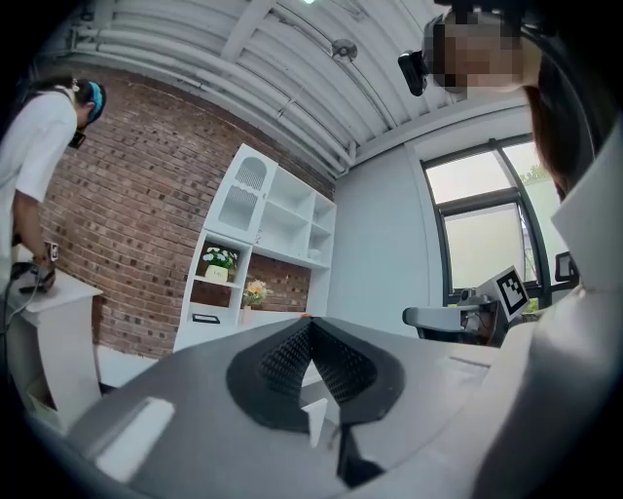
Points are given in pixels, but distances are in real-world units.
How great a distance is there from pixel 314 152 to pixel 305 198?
0.714 metres

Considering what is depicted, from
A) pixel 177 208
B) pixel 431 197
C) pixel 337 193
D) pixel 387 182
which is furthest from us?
pixel 337 193

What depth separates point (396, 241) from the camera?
1220 mm

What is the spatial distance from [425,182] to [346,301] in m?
1.402

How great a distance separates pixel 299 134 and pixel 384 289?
1719 millimetres

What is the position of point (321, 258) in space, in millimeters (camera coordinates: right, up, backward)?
(92, -106, -1330)

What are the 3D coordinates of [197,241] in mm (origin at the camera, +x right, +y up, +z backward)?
(-795, 41, -872)

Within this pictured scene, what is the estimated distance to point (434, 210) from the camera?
119.2cm

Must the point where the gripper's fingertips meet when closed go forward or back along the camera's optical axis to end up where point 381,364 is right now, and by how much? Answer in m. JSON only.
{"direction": "back", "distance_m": 0.061}

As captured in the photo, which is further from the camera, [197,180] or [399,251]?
[399,251]

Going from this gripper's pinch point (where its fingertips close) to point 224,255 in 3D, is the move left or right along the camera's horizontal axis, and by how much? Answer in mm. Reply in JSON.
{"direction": "left", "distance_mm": 501}

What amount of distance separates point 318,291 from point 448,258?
3.982 feet

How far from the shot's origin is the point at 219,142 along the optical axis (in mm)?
1006

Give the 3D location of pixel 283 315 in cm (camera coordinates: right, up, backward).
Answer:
(-23.6, -57.8, -116.9)

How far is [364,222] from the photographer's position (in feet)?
5.009

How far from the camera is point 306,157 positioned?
5.581ft

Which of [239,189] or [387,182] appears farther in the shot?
[387,182]

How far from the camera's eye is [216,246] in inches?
33.04

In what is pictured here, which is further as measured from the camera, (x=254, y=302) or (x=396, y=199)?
(x=396, y=199)

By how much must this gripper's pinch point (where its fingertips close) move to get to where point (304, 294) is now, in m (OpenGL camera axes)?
(-0.083, -0.428, -1.331)

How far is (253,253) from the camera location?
1.136 m

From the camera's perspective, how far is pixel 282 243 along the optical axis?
4.142 ft

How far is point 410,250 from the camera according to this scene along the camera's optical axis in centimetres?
110.8

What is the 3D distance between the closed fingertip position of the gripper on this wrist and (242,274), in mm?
800

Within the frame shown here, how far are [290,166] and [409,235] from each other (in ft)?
4.661

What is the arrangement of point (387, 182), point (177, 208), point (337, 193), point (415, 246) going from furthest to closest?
point (337, 193), point (387, 182), point (415, 246), point (177, 208)

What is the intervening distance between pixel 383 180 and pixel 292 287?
1529mm
